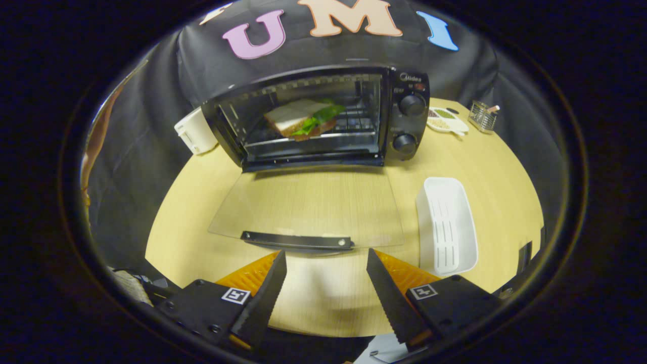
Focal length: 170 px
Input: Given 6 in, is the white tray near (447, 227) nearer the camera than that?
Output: No
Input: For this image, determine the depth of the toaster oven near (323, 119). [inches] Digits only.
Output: 9.6
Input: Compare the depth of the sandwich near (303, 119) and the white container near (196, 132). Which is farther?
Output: white container
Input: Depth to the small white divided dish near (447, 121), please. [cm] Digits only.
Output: 36.9
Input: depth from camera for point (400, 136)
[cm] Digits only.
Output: 22.8
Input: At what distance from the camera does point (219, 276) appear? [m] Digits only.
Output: 0.197
